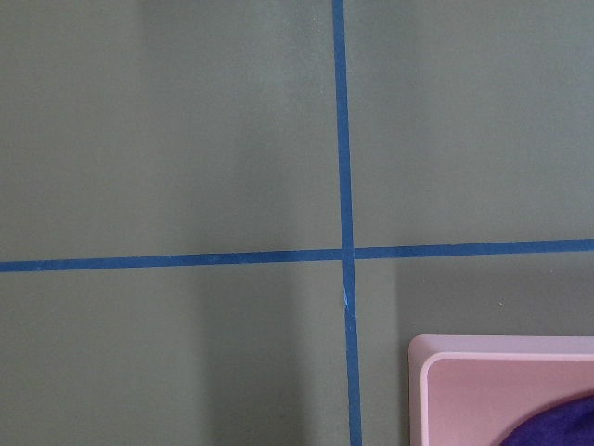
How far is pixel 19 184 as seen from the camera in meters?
0.407

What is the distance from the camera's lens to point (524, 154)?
0.369 meters

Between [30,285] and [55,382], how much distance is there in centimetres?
9.3

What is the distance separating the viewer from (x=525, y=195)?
0.368 meters

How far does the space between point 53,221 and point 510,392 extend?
43.6 cm

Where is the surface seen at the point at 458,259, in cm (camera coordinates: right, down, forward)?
(13.9, 3.3, 37.0)

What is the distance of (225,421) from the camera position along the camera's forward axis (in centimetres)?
38.2

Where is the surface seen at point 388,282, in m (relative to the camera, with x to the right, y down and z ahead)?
(0.080, 0.053, 0.374)

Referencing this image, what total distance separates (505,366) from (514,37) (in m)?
0.283

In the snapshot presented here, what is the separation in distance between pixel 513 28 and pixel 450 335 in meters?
0.273

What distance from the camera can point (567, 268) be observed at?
0.362m

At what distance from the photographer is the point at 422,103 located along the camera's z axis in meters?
0.378

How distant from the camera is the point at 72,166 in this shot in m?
0.403

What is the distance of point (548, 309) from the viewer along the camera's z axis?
362 millimetres

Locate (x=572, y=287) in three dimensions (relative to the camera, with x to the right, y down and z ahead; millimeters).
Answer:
(233, 56, 361)

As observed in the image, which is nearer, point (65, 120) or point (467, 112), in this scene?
point (467, 112)

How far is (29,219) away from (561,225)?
48.1 centimetres

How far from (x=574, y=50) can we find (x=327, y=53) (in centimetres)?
21.4

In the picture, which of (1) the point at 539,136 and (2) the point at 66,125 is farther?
(2) the point at 66,125

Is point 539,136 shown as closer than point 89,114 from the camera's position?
Yes

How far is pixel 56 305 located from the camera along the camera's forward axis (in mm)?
399
